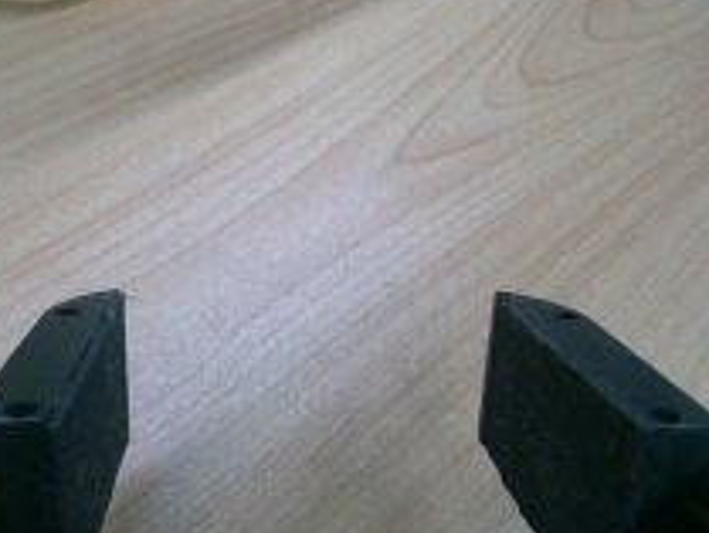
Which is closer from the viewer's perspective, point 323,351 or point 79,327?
point 79,327

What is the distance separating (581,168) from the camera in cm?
17.4

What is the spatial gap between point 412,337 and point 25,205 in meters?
0.078

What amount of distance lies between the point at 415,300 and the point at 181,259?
4.5 cm

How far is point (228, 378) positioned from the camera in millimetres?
124

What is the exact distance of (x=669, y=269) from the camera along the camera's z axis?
0.528 feet

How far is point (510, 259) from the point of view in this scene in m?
0.154

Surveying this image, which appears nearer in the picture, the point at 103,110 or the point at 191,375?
the point at 191,375

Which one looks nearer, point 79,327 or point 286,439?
point 79,327

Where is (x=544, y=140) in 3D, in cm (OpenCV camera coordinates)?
(4.2, -2.8, 17.8)

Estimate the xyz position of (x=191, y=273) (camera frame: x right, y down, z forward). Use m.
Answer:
(-0.031, 0.001, 0.135)

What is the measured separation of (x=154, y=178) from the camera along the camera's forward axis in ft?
0.483

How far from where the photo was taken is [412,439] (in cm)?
12.5

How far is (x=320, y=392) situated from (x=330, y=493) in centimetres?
1.8

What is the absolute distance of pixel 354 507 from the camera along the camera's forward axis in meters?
0.115

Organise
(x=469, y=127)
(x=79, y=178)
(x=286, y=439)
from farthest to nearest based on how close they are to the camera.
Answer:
(x=469, y=127), (x=79, y=178), (x=286, y=439)

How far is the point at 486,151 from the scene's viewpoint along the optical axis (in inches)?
6.77

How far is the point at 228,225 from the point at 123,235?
2.1cm

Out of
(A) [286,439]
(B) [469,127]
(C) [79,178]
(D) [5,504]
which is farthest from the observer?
(B) [469,127]

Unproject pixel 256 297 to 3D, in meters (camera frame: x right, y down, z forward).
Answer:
(-0.018, 0.006, 0.135)

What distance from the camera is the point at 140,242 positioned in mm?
137
